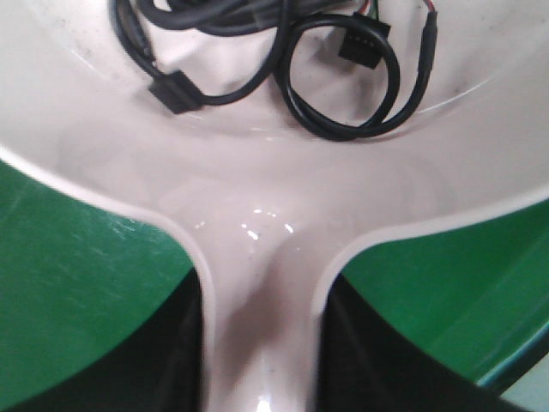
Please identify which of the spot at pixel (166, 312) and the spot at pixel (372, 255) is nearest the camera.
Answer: The spot at pixel (166, 312).
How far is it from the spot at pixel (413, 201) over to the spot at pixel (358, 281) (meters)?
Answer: Estimated: 0.092 metres.
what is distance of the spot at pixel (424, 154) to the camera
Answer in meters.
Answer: The spot at pixel (424, 154) sits about 0.130 metres away.
